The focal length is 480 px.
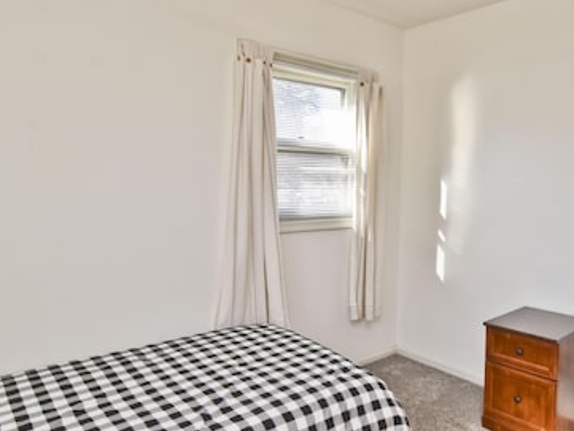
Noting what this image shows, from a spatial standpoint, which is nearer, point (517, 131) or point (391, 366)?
point (517, 131)

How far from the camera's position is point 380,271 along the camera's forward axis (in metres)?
3.31

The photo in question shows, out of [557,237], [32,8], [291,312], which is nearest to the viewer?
[32,8]

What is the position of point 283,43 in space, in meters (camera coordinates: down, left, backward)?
(-0.99, 0.00, -2.81)

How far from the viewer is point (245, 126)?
8.57 ft

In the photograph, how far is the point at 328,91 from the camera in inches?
122

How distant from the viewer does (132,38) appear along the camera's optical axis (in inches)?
92.8

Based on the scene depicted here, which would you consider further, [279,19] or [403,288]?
[403,288]

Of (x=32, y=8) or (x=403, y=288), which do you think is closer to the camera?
(x=32, y=8)

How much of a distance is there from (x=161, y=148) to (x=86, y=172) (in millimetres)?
361

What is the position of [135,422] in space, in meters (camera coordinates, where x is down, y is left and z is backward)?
(0.69, 0.49, -1.66)

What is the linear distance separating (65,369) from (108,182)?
0.84m

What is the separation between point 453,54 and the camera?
3062 millimetres

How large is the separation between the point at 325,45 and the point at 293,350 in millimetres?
1863

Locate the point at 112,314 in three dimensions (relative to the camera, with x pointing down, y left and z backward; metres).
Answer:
(0.47, 0.82, -2.40)

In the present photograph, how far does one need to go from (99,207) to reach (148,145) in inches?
14.7

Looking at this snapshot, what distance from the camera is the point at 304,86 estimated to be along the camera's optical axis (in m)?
2.99

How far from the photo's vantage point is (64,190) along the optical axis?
7.36 feet

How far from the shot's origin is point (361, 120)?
3.12 meters

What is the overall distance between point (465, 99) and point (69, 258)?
244 cm

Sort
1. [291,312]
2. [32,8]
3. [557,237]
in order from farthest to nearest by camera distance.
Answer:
[291,312] > [557,237] > [32,8]

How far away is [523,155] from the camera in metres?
2.67

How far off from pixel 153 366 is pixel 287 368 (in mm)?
579
